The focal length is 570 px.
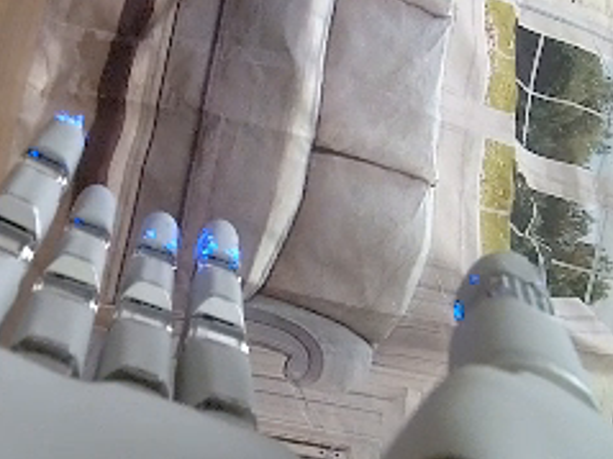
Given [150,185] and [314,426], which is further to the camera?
[314,426]

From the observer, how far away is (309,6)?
2.089 feet

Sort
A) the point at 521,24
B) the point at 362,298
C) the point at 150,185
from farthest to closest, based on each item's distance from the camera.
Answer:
1. the point at 521,24
2. the point at 362,298
3. the point at 150,185

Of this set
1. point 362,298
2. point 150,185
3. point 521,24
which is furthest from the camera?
point 521,24

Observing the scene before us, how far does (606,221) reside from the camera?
0.833 m

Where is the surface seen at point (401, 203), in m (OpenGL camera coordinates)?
(0.093, 0.024, -0.639)

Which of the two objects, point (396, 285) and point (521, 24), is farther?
point (521, 24)

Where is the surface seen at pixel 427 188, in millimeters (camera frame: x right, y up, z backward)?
(121, 40, -659)

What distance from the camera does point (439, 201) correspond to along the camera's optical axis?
26.14 inches

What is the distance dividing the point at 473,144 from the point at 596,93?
0.251 metres

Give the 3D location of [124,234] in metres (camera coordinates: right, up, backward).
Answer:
(-0.186, -0.005, -0.550)

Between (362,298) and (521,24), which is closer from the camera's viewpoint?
(362,298)

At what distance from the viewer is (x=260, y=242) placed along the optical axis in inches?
23.13

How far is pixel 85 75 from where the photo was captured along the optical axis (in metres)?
0.588

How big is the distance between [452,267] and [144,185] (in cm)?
33.8

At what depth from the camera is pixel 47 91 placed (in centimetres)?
58.1

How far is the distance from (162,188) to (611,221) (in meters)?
0.591

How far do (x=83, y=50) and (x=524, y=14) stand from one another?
1.877ft

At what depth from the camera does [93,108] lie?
58.1 centimetres

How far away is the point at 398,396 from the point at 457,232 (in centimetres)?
19.0

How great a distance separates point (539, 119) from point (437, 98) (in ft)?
0.670

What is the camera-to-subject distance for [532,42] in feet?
2.742

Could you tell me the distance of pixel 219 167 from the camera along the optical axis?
0.582 m
